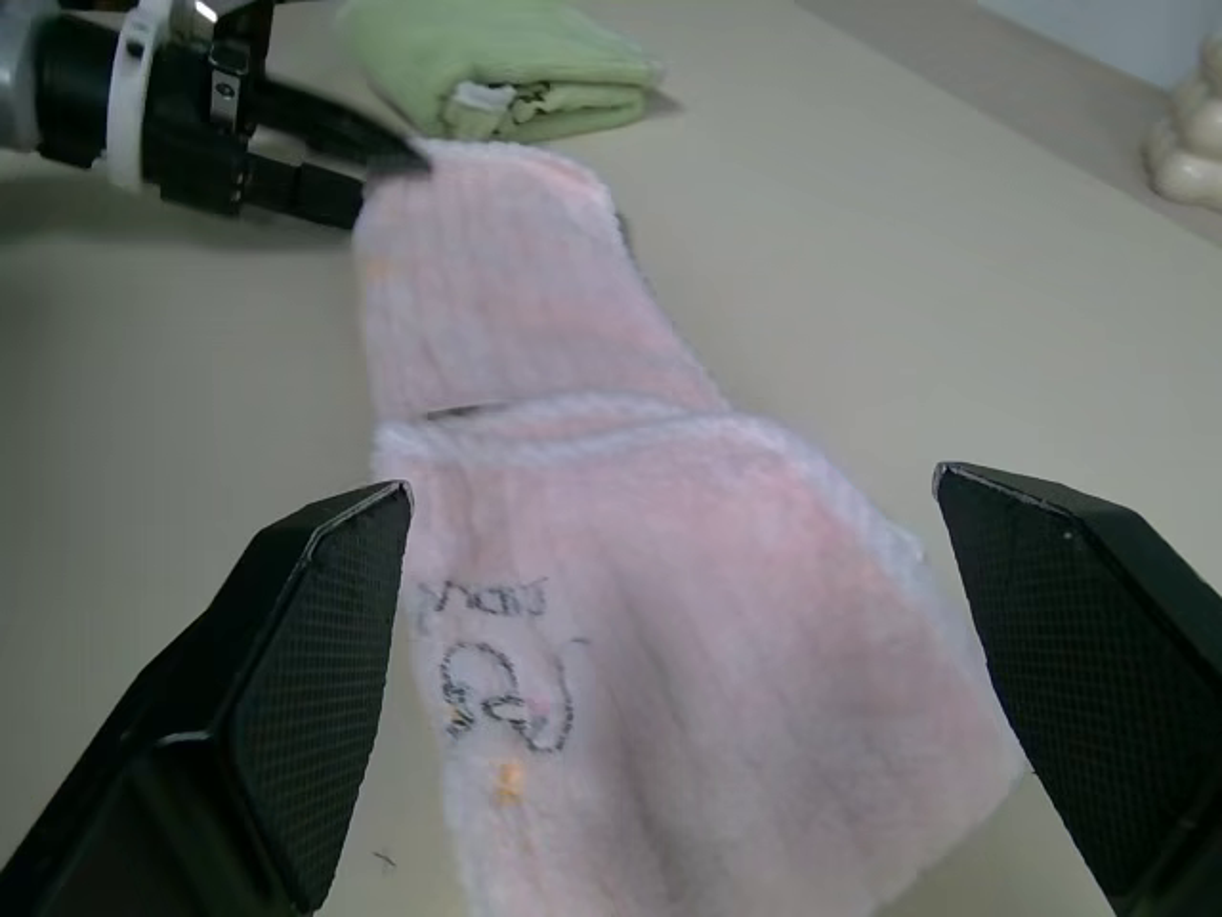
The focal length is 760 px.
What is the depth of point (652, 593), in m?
0.203
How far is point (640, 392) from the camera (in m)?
0.267
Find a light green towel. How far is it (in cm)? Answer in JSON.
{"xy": [527, 71], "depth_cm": 39.3}
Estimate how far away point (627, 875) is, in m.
0.159
